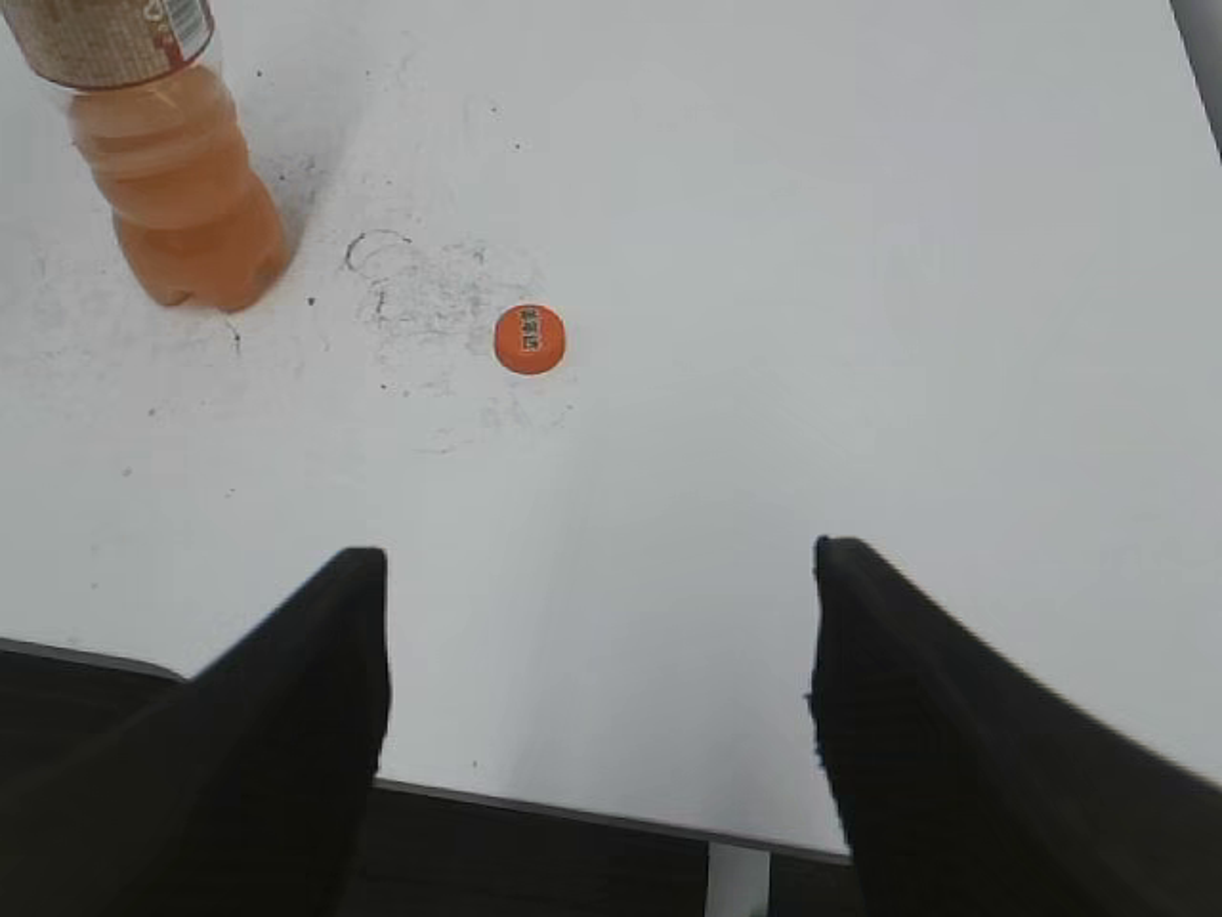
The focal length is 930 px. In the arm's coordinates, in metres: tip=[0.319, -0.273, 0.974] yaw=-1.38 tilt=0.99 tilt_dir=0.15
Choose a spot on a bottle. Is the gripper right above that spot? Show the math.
Bottle: pixel (159, 138)
Where the gripper would land: (561, 852)
Offset right in the image ≈ -0.139 m
Offset up in the image ≈ 0.209 m
Image right, in the arm's axes = (cos(yaw), sin(yaw)) = (cos(-1.38), sin(-1.38)) = (0.190, -0.982)
Image up, in the arm's axes = (-sin(yaw), cos(yaw)) = (0.982, 0.190)
Move = offset right * image right + offset up * image up = -0.139 * (0.190, -0.982) + 0.209 * (0.982, 0.190) = (0.179, 0.176) m
Target = tip + move = (0.319, -0.273) + (0.179, 0.176) = (0.498, -0.097) m
Distance to move = sqrt(0.179^2 + 0.176^2) = 0.251 m
Lined up (within 0.02 m)? 0.251 >= 0.02, so no
